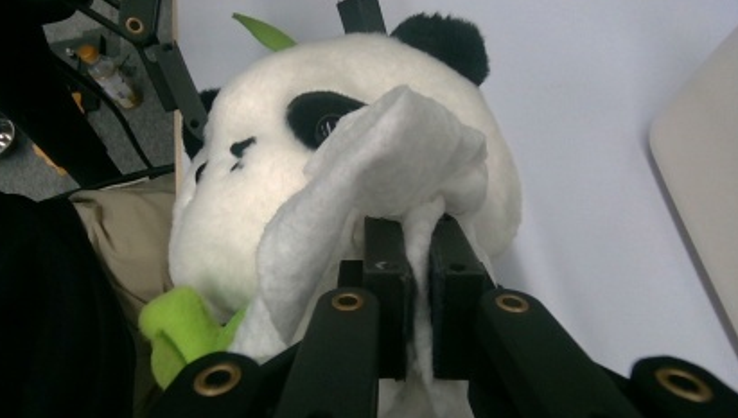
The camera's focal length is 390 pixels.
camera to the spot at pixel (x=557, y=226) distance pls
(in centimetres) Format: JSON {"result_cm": 24.9}
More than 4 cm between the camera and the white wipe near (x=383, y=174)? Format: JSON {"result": true}
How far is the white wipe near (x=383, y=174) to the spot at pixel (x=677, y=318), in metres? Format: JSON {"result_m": 0.233}
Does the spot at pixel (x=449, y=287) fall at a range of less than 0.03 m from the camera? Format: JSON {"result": false}
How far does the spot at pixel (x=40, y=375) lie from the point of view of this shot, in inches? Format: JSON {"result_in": 10.7}
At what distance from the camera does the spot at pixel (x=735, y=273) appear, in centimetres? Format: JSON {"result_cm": 20.8}
